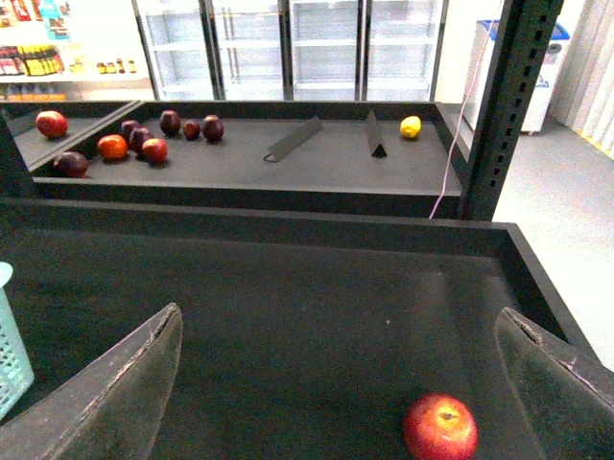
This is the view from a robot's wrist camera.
the apple at (440, 427) vertical alignment error from the gripper axis, hand camera:
down: 13 inches
the apple at (440, 427) left-right offset from the gripper axis:
right: 5 inches
forward gap from the jaw tips along the gripper's axis to the apple at (440, 427):
7 inches
